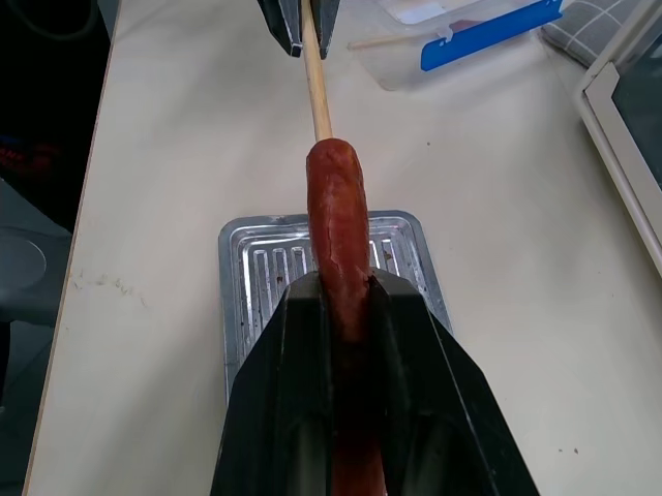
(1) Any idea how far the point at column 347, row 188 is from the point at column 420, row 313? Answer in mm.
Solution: 35
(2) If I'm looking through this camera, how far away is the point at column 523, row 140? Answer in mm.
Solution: 328
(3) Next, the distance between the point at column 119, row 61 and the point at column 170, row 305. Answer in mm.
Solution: 217
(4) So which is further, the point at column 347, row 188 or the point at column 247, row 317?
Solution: point at column 247, row 317
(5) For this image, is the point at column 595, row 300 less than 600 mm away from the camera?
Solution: Yes.
